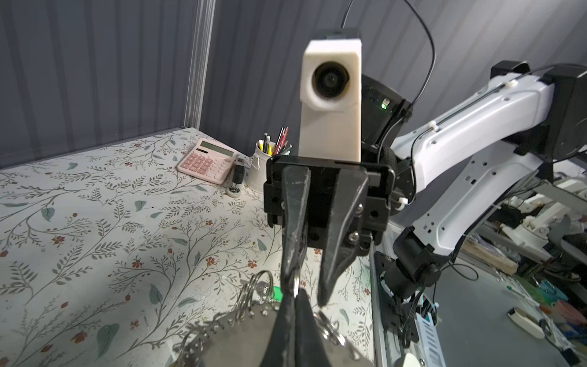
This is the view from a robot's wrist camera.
Input: Where along the depth axis is the point at (221, 168), counting from the camera?
Output: Along the camera's viewing axis, the point at (221, 168) is 58.2 cm out.
Input: Between the point at (179, 12) and the point at (152, 284), what's closest to the camera?
Output: Between the point at (179, 12) and the point at (152, 284), the one that comes first in depth is the point at (152, 284).
Input: Calculate the distance from the point at (425, 261) to the point at (182, 141).
Output: The point at (182, 141) lies at a distance from the point at (425, 261) of about 70.7 cm.
Input: Distance, the point at (165, 206) to the point at (221, 168)?
Output: The distance of the point at (165, 206) from the point at (221, 168) is about 18.7 cm.
Input: Compute the depth of the point at (165, 206) in camera coordinates.
Output: From the lens, the point at (165, 206) is about 42.8 cm away.
Input: How much is the distance from the point at (525, 127) to the point at (152, 284)?
Output: The distance separating the point at (525, 127) and the point at (152, 284) is roughly 55.2 cm.
Input: How far is the point at (525, 127) from where the picture was taken?
Output: The point at (525, 127) sits 26.7 cm from the camera.
Input: What distance is the point at (182, 141) from the camera at?
Output: The distance between the camera and the point at (182, 141) comes out to 65.8 cm.
